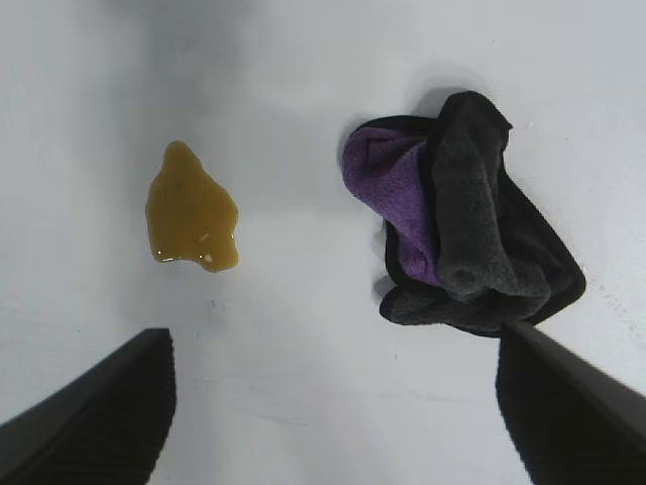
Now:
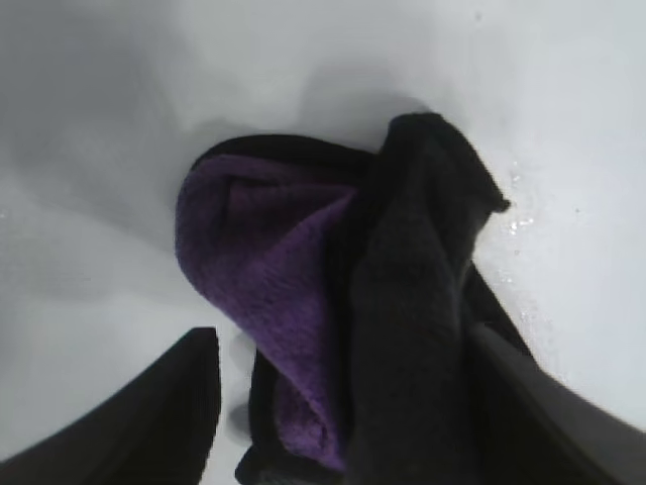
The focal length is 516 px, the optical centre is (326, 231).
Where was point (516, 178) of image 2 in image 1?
[526, 124]
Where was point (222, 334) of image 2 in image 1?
[367, 233]
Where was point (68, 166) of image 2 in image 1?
[287, 146]
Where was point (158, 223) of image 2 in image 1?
[332, 171]
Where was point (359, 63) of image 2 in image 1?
[432, 74]
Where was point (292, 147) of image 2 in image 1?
[399, 121]
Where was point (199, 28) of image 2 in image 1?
[350, 69]
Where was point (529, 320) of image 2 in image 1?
[548, 208]
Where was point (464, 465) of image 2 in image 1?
[491, 239]
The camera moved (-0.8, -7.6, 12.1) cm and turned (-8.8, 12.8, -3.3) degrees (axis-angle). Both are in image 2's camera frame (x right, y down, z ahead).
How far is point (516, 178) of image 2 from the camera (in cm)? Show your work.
In image 1: (526, 124)
Lens distortion: small
Corrected for the turn = (526, 124) rotated by (8.8, -12.8, 3.3) degrees = (415, 55)
Disparity in y = 55 - 178 = -123 px
Pixels from centre = 55 - 231 = -176 px
Depth = (focal length * move down - pixels from centre * move ahead) / disparity = (516 * (-7.6) - (-176) * 12.1) / (-123) = (-3921.6 - (-2129.6)) / (-123) = -1792 / (-123) = 14.6 cm
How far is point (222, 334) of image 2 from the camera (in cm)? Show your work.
In image 1: (367, 233)
Lens distortion: small
Corrected for the turn = (367, 233) rotated by (8.8, -12.8, 3.3) degrees = (253, 152)
Disparity in y = 152 - 334 = -182 px
Pixels from centre = 152 - 231 = -79 px
Depth = (focal length * move down - pixels from centre * move ahead) / disparity = (516 * (-7.6) - (-79) * 12.1) / (-182) = (-3921.6 - (-955.9)) / (-182) = -2965.7 / (-182) = 16.3 cm
